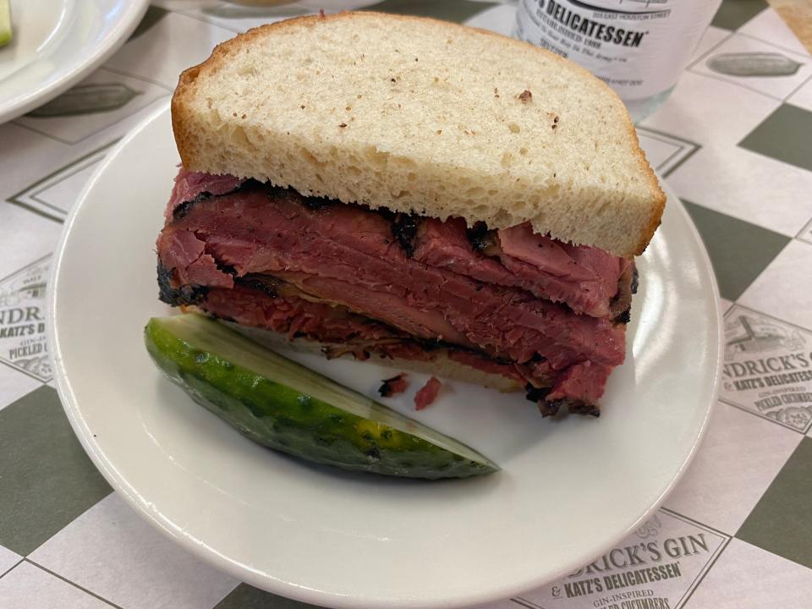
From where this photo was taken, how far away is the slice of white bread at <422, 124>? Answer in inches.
Around 10.5 inches
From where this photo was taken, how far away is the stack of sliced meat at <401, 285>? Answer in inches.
Around 10.8 inches
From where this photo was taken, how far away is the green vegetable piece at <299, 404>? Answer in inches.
Around 9.7 inches
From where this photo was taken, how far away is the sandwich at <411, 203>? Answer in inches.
Around 10.4 inches
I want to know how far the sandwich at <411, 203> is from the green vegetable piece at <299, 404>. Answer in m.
Around 0.059 metres
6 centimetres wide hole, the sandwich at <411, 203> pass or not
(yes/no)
No
